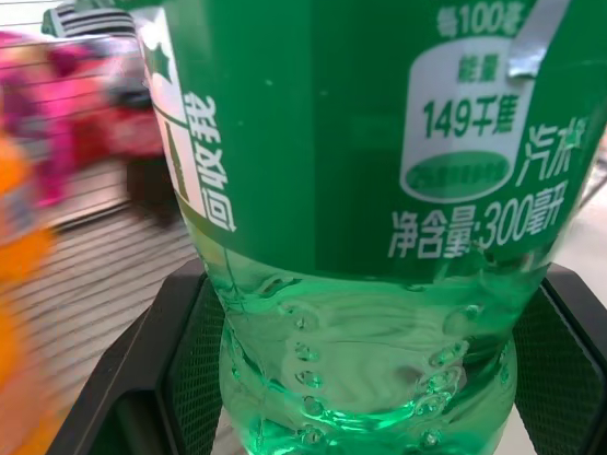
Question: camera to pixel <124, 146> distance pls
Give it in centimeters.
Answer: 29.7 cm

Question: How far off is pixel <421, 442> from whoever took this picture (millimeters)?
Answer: 68 mm

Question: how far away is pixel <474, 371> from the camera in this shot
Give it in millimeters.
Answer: 66 mm

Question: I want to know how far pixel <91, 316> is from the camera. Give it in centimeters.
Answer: 27.2 cm

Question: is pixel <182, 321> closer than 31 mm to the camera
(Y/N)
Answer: N

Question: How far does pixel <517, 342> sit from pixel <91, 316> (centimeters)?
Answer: 26.1 cm

